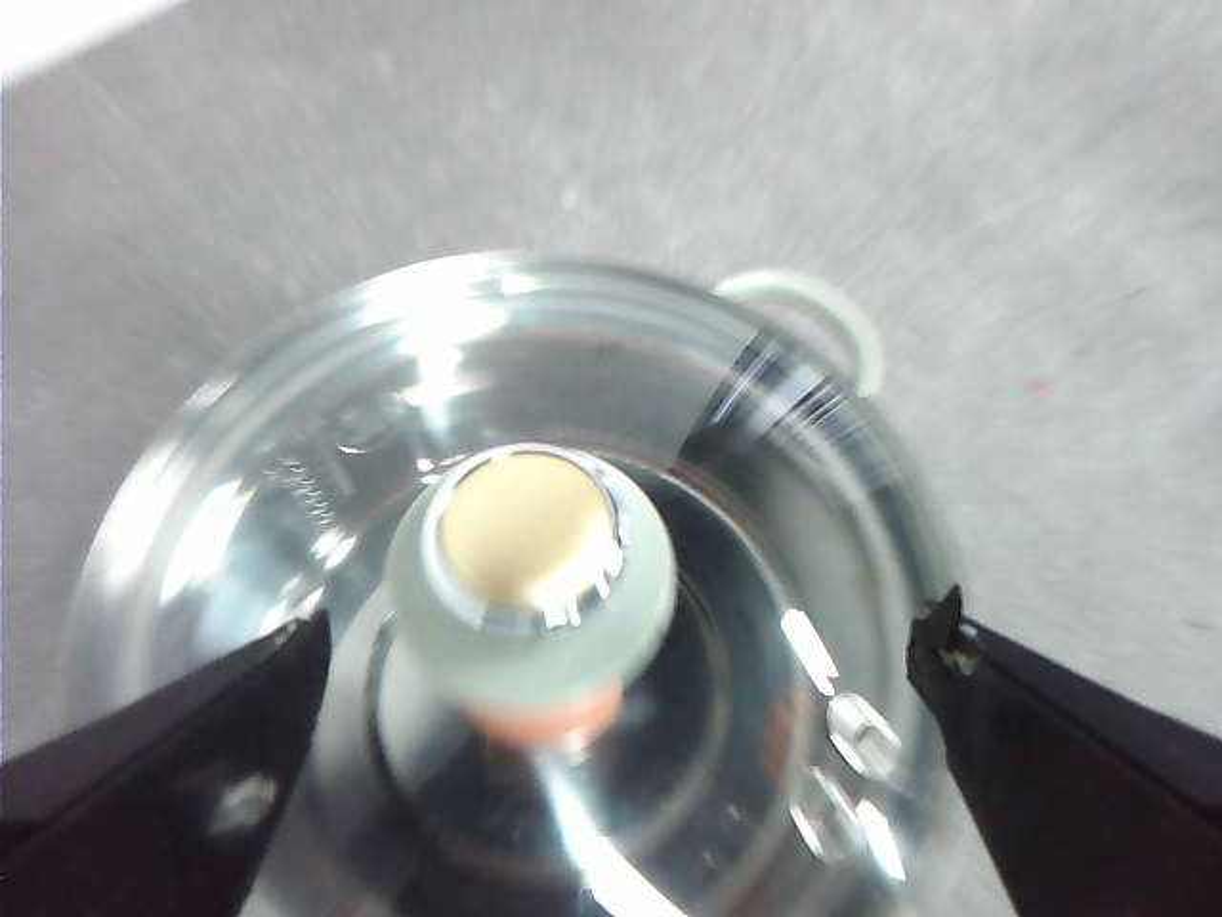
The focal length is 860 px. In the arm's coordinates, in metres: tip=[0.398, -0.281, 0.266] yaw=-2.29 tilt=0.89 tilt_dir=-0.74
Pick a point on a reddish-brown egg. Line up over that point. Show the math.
Reddish-brown egg: at (543, 719)
Where the gripper would land: (613, 847)
Offset right in the picture: about -0.018 m
Offset up in the picture: about 0.008 m
Picture right, in the arm's axes = (cos(yaw), sin(yaw)) = (cos(-2.29), sin(-2.29)) = (-0.659, -0.752)
Picture up, in the arm's axes = (-sin(yaw), cos(yaw)) = (0.752, -0.659)
Move = offset right * picture right + offset up * picture up = -0.018 * (-0.659, -0.752) + 0.008 * (0.752, -0.659) = (0.018, 0.008) m
New position = tip + move = (0.398, -0.281) + (0.018, 0.008) = (0.416, -0.273) m
Length of the move = sqrt(0.018^2 + 0.008^2) = 0.01970 m
Lined up before the move (within 0.02 m)? 0.01970 < 0.02, so yes
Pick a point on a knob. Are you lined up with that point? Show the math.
Knob: at (531, 560)
Where the gripper would land: (613, 847)
Offset right in the picture: about -0.020 m
Offset up in the picture: about 0.033 m
Picture right, in the arm's axes = (cos(yaw), sin(yaw)) = (cos(-2.29), sin(-2.29)) = (-0.659, -0.752)
Picture up, in the arm's axes = (-sin(yaw), cos(yaw)) = (0.752, -0.659)
Move = offset right * picture right + offset up * picture up = -0.020 * (-0.659, -0.752) + 0.033 * (0.752, -0.659) = (0.038, -0.007) m
New position = tip + move = (0.398, -0.281) + (0.038, -0.007) = (0.436, -0.288) m
Length of the move = sqrt(0.038^2 + (-0.007)^2) = 0.039 m
Lined up (within 0.02 m)? 0.039 >= 0.02, so no
